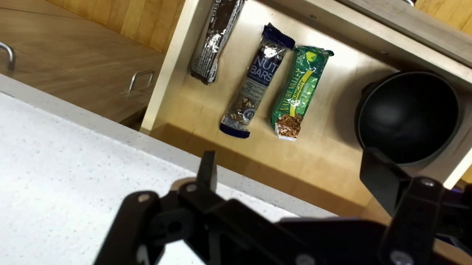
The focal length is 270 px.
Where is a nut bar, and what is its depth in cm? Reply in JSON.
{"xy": [277, 42], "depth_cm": 35.8}
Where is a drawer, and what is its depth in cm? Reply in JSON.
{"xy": [307, 166], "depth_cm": 41.5}
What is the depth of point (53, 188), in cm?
26.6
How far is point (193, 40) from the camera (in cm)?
32.7
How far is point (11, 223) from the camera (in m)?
0.279
